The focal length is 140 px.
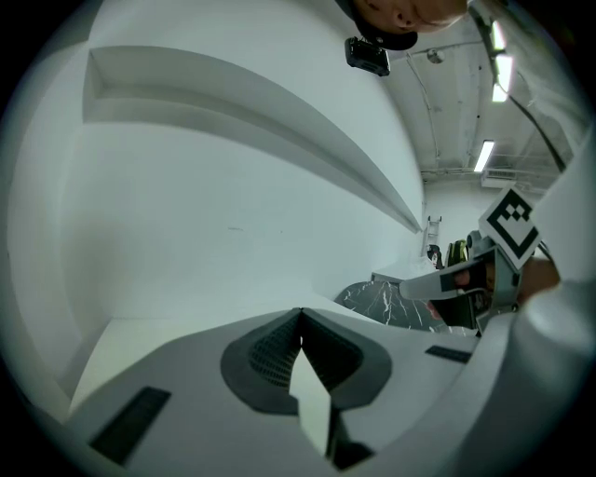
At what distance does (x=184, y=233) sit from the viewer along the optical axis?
332 millimetres

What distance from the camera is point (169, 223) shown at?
0.301m

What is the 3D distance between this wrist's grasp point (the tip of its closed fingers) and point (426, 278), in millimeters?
143

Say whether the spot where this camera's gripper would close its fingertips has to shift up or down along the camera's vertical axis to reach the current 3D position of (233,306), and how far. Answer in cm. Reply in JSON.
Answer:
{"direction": "down", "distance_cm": 18.4}

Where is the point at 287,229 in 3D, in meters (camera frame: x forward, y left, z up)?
(0.556, 0.045, 0.037)

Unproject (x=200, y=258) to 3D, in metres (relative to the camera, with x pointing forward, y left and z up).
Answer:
(0.367, 0.291, -0.059)

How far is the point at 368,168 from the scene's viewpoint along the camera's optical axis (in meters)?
0.744

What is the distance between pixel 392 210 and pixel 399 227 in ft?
1.645

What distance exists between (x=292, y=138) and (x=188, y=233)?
1.734 ft

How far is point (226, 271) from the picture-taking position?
1.381 ft

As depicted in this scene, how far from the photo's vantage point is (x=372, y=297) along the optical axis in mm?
744

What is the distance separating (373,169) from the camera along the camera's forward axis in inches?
29.25

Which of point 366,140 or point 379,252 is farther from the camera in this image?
point 379,252

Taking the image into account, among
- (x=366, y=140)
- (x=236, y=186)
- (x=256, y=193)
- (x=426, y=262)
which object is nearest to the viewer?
(x=236, y=186)

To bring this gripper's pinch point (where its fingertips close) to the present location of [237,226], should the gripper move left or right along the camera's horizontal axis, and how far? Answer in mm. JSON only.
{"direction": "left", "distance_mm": 204}

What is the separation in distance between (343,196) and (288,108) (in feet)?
1.734

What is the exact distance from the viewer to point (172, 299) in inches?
12.38

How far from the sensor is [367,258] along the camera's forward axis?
1088 mm

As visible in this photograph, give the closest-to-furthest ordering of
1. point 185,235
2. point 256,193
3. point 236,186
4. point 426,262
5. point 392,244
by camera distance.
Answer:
point 185,235, point 236,186, point 256,193, point 426,262, point 392,244

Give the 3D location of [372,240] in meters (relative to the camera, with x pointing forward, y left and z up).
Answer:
(1.103, -0.619, -0.016)

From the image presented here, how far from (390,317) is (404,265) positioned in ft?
4.127

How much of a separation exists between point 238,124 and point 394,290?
1.251 meters

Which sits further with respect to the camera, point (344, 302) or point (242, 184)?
point (344, 302)

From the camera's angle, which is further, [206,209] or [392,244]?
[392,244]

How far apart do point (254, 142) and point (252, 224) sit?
0.291m

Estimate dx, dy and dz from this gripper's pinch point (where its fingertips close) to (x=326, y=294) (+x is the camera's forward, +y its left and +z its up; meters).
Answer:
(0.669, -0.155, -0.274)

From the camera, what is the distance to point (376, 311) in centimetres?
58.6
